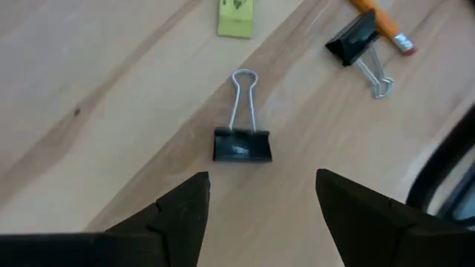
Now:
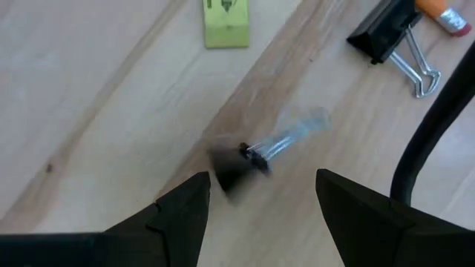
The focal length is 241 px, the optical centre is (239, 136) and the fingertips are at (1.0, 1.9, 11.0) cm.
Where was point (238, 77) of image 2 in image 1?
[240, 60]
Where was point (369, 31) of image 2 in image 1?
[341, 39]
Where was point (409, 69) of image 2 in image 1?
[370, 74]
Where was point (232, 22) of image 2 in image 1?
[241, 17]
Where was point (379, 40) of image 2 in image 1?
[349, 47]
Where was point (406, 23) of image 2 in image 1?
[370, 38]
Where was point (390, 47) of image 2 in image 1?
[357, 54]
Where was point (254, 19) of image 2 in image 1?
[257, 18]
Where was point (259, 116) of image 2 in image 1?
[254, 92]
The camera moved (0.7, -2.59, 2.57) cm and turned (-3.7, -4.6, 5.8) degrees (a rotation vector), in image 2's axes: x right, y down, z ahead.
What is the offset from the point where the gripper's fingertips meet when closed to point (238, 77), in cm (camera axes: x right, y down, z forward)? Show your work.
Match in image 1: (240, 60)
Lens distortion: small
With the camera's turn undone = (240, 60) rotated by (3.7, 4.6, -5.8) degrees = (251, 42)
Disparity in y = 42 - 77 = -35 px
Pixels from centre = 42 - 136 = -94 px
Depth = (focal length · move down - pixels from centre · move ahead) / disparity = (241 · (-2.59) - (-94) · 2.57) / (-35) = (-624.19 - (-241.58)) / (-35) = -382.61 / (-35) = 10.9 cm
Right of the camera = (x - centre x) · depth / focal length = (238 - 239) · 10.9 / 241 = 0.0 cm
Down from the camera = (y - centre y) · depth / focal length = (77 - 136) · 10.9 / 241 = -2.7 cm
Offset = (right, down, depth) - fingertips = (0.0, -2.7, 10.9) - (1.0, 1.9, 11.0) = (-1.0, -4.6, -0.1) cm
Is that point where the fingertips would close? no
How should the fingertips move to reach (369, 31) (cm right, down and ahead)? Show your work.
Match in image 1: (341, 39)
Lens distortion: small
With the camera's turn undone = (341, 39) rotated by (3.7, 4.6, -5.8) degrees = (356, 5)
Disparity in y = 5 - 31 = -26 px
Pixels from centre = 5 - 136 = -131 px
Depth = (focal length · move down - pixels from centre · move ahead) / disparity = (241 · (-2.59) - (-131) · 2.57) / (-26) = (-624.19 - (-336.67)) / (-26) = -287.52 / (-26) = 11.1 cm
Right of the camera = (x - centre x) · depth / focal length = (369 - 239) · 11.1 / 241 = 6.0 cm
Down from the camera = (y - centre y) · depth / focal length = (31 - 136) · 11.1 / 241 = -4.8 cm
Offset = (right, down, depth) - fingertips = (6.0, -4.8, 11.1) - (1.0, 1.9, 11.0) = (5.0, -6.7, 0.1) cm
Is that point where the fingertips would close? no
